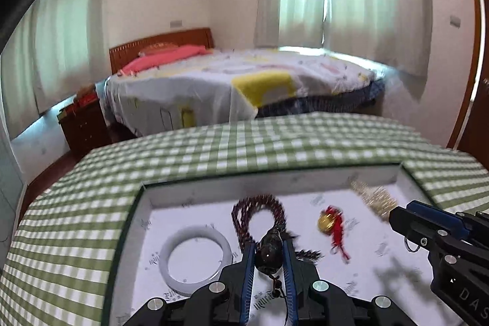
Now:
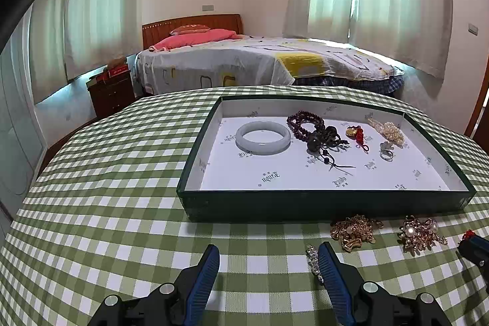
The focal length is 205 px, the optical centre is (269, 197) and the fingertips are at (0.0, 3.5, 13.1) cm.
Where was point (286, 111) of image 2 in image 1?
[232, 191]
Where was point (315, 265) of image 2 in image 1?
out of view
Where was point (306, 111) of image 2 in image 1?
[256, 195]
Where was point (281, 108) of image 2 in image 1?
[225, 189]
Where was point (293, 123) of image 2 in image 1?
[238, 220]
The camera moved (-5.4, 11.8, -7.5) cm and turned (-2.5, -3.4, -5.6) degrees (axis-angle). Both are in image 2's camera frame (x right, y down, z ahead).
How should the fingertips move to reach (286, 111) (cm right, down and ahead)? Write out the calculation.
Same point in image 1: (232, 191)
Lens distortion: too large to triangulate
Depth: about 29.9 cm
Right of the camera: about 2.6 cm
Down from the camera: about -13.4 cm
From the fingertips = (right, down, depth) - fingertips = (2.6, -13.4, 29.9) - (0.0, 3.5, 13.1) = (2.6, -16.9, 16.8) cm
Would closing now pinch that exact spot? no
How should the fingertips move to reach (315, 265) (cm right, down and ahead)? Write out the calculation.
Same point in image 1: out of view, so can't triangulate
Depth: about 13.8 cm
Right of the camera: about 3.3 cm
Down from the camera: about 4.9 cm
From the fingertips = (right, down, depth) - fingertips = (3.3, 4.9, 13.8) - (0.0, 3.5, 13.1) = (3.3, 1.4, 0.7) cm
Would closing now pinch that exact spot? maybe
